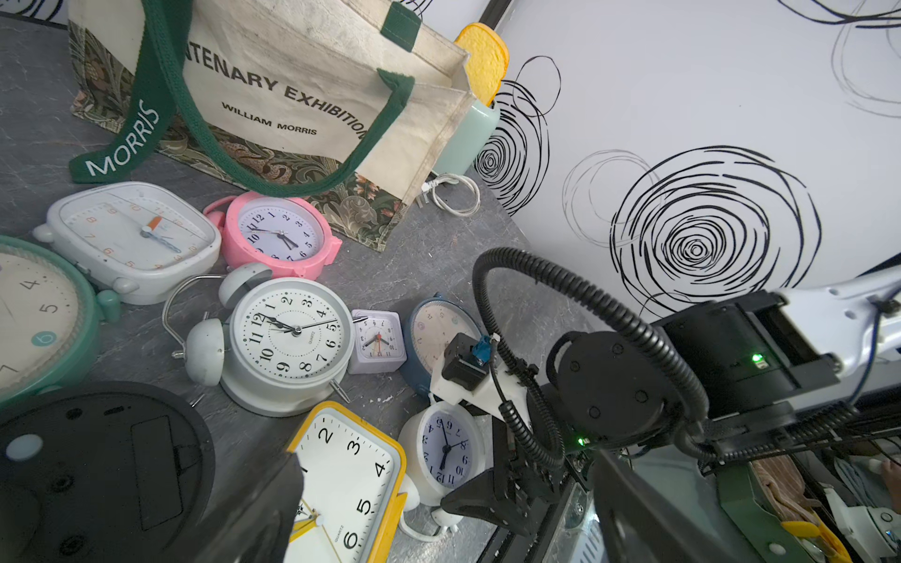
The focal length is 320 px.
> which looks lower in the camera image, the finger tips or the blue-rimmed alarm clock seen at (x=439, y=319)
In the camera image, the finger tips appear lower than the blue-rimmed alarm clock seen at (x=439, y=319).
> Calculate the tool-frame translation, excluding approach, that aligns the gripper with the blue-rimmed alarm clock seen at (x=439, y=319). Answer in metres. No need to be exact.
The gripper should go 0.01 metres to the left and 0.14 metres down.
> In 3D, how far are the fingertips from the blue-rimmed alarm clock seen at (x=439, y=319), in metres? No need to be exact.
Looks like 0.32 metres.
